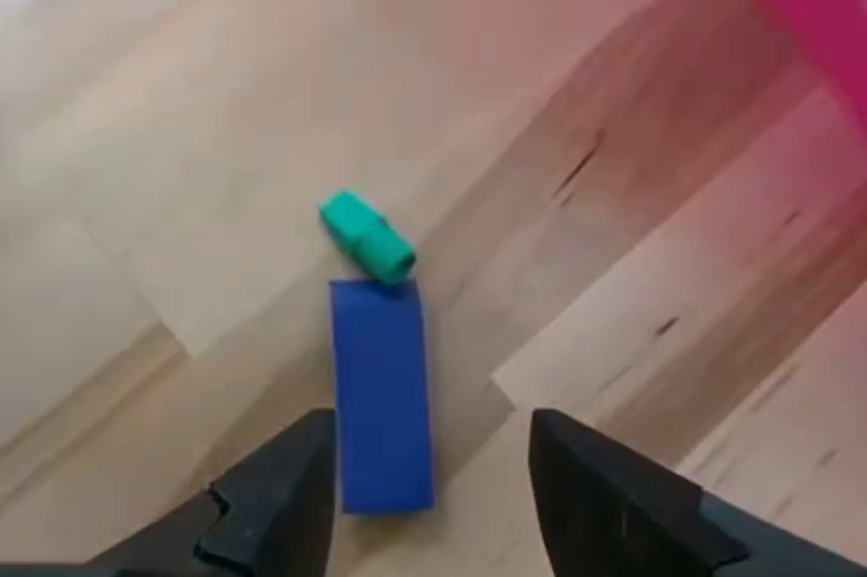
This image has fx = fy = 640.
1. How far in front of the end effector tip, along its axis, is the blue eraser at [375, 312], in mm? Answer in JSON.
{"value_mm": 38}
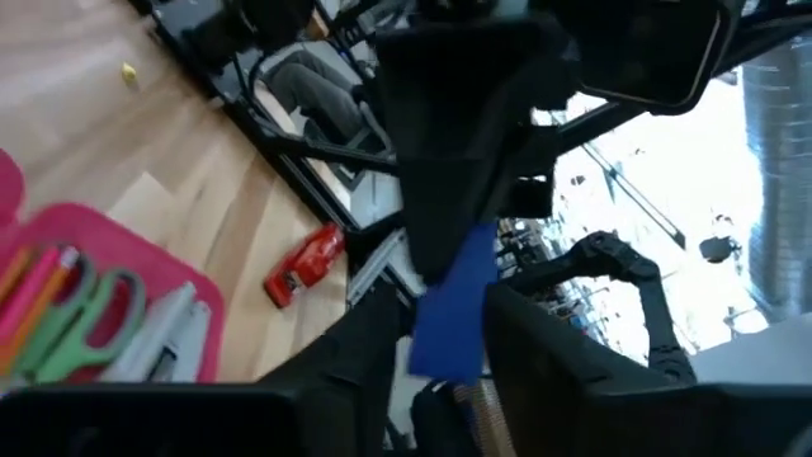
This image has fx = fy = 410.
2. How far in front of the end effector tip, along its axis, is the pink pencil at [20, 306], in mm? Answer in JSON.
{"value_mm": 105}
